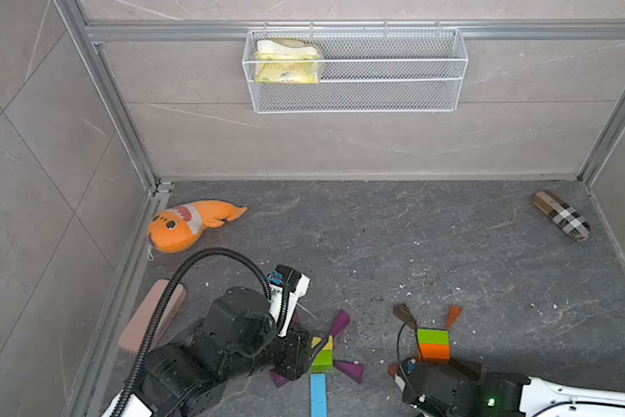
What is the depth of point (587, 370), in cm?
90.2
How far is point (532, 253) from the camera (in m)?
1.084
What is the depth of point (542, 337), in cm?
94.7
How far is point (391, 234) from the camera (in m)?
1.119
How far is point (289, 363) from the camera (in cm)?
62.6
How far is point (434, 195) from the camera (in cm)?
120.0
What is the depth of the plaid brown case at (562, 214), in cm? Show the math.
Physical size ≈ 16.6 cm
Edges: (537, 191), (588, 238)
Apparent size = √((588 - 537)² + (238 - 191)²) = 69 px
Focal length ≈ 460 px
Distance = focal length × physical size / apparent size = 460 × 16.6 / 69 = 110.7 cm
